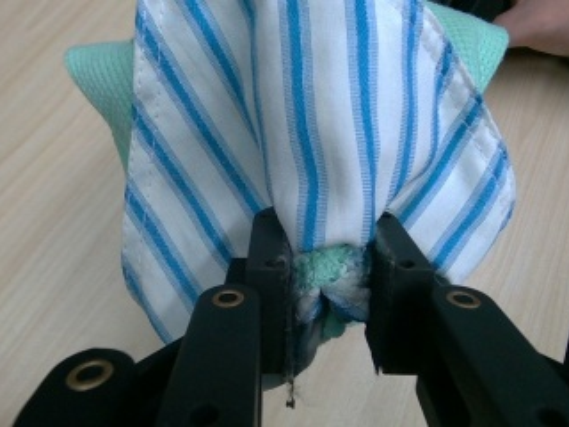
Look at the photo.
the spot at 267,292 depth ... 7.6 cm
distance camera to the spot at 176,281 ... 10.7 cm
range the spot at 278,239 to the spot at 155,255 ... 3.8 cm
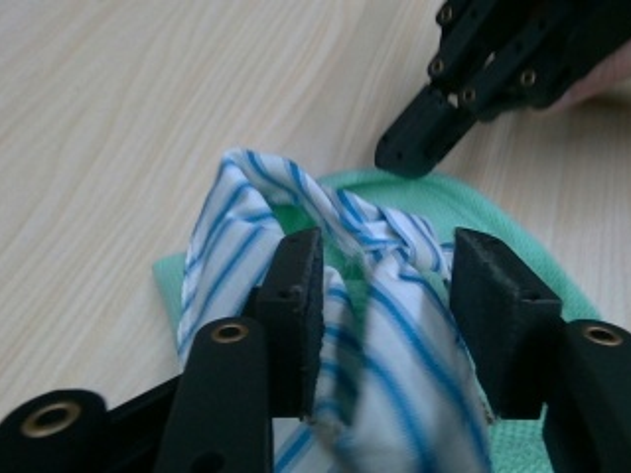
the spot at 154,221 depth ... 21.9 cm
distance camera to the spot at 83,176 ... 23.6 cm
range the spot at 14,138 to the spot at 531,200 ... 28.3 cm
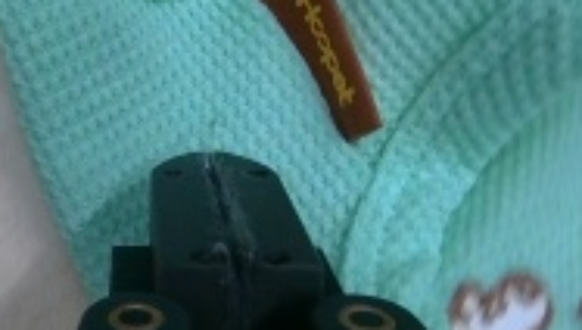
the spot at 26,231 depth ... 10.7 cm
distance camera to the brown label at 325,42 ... 11.3 cm
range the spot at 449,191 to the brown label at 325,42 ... 3.0 cm
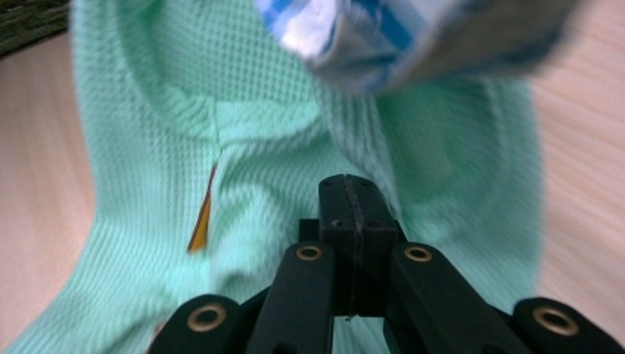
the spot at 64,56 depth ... 20.8 cm
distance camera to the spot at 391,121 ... 10.7 cm
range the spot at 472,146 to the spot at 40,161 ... 20.1 cm
